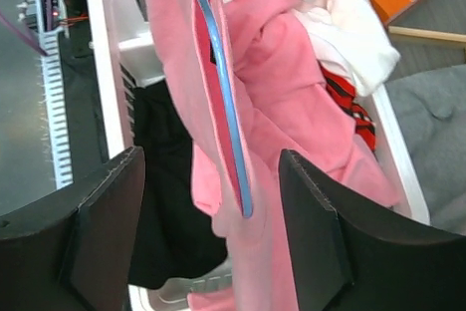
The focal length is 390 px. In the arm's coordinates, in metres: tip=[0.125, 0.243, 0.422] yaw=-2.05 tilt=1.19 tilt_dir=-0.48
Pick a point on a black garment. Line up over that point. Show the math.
Black garment: at (177, 244)
Spot straight below the gripper: (211, 207)
Gap right in the picture ≈ -0.038 m
Gap up in the picture ≈ -0.038 m
Picture right, in the arm's axes = (cos(yaw), sin(yaw)) = (cos(-2.05), sin(-2.05)) = (-0.461, -0.887)
Picture up, in the arm's axes = (-sin(yaw), cos(yaw)) = (0.887, -0.461)
Move = gap right × picture right + gap up × picture up = -0.038 × (-0.461, -0.887) + (-0.038) × (0.887, -0.461) = (-0.016, 0.051) m
Target = tip + move = (0.125, 0.243) + (-0.016, 0.051) = (0.109, 0.294) m
Length of the move = √((-0.016)² + 0.051²) = 0.053 m
Lined up to begin with (within 0.02 m)? 0.053 ≥ 0.02, so no
